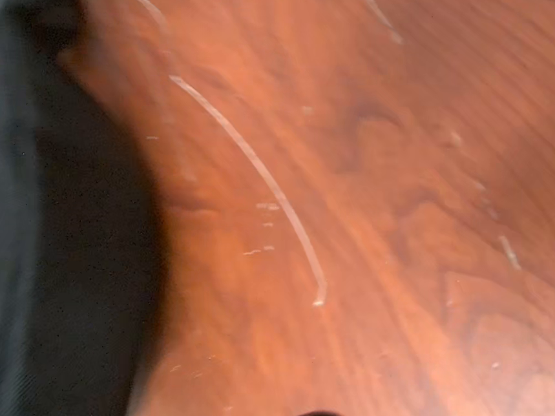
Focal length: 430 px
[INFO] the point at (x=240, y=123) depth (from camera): 18.1 cm
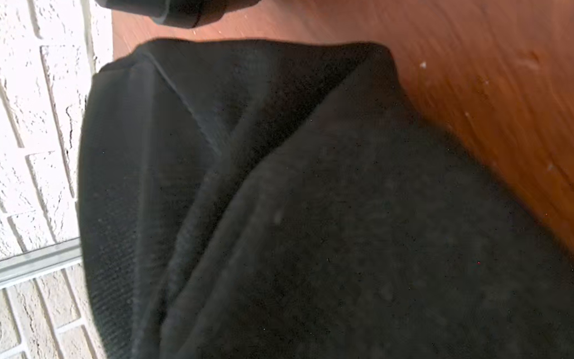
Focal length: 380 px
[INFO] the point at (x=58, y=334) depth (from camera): 75.0 cm
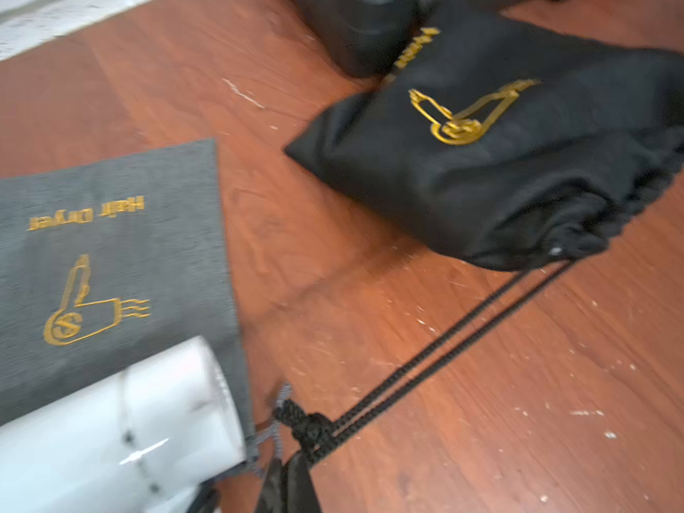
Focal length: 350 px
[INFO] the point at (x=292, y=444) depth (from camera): 20.6 cm
